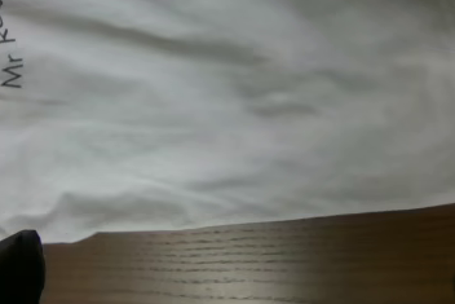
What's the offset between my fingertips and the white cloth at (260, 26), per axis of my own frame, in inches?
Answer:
0.2 right / 0.6 up / 6.7 forward
